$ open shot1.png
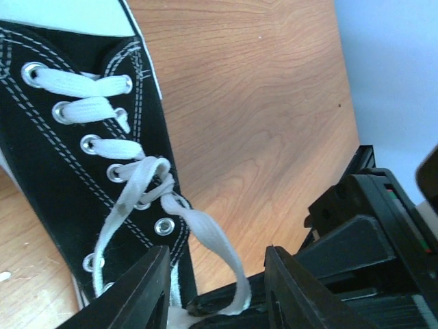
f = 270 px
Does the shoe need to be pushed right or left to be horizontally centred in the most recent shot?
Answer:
right
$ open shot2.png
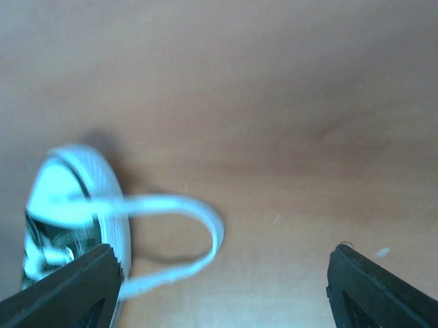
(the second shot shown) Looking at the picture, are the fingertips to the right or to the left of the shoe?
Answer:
right
